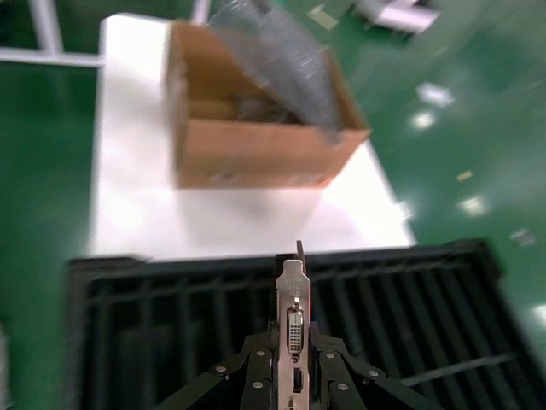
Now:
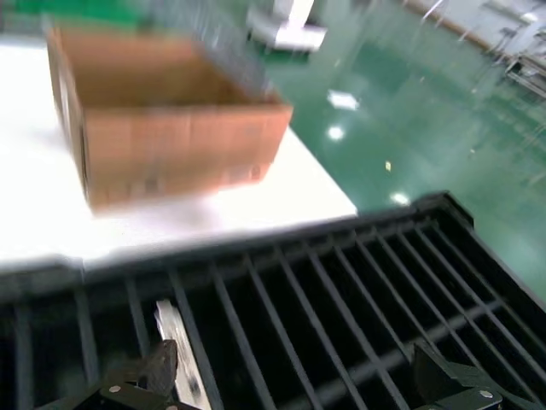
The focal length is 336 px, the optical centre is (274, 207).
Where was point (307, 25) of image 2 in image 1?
[417, 5]
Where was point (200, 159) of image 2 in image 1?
[273, 162]
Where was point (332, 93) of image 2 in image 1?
[426, 86]
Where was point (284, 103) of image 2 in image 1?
[363, 128]
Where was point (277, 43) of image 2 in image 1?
[380, 19]
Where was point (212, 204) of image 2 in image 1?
[275, 200]
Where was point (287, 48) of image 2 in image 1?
[390, 25]
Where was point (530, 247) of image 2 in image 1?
out of view
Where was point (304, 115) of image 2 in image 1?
[387, 105]
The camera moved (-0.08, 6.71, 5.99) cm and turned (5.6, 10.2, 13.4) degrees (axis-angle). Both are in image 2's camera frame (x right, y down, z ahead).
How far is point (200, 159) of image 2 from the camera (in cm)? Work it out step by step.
Same point in image 1: (273, 162)
Lens distortion: small
Corrected for the turn = (273, 162) rotated by (-5.6, -10.2, -13.4) degrees = (207, 203)
Disparity in y = 203 − 159 = 44 px
Pixels from centre = 203 − 207 = -4 px
Depth = (focal length × move down − pixels from centre × move ahead) ÷ disparity = (336 × 6.71 − (-4) × 5.99) ÷ 44 = (2254.56 − (-23.96)) ÷ 44 = 2278.52 ÷ 44 = 51.8 cm
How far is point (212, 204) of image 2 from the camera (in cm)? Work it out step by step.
Same point in image 1: (275, 200)
Lens distortion: small
Corrected for the turn = (275, 200) rotated by (-5.6, -10.2, -13.4) degrees = (217, 240)
Disparity in y = 240 − 204 = 36 px
Pixels from centre = 240 − 207 = 33 px
Depth = (focal length × move down − pixels from centre × move ahead) ÷ disparity = (336 × 6.71 − 33 × 5.99) ÷ 36 = (2254.56 − 197.67) ÷ 36 = 2056.89 ÷ 36 = 57.1 cm
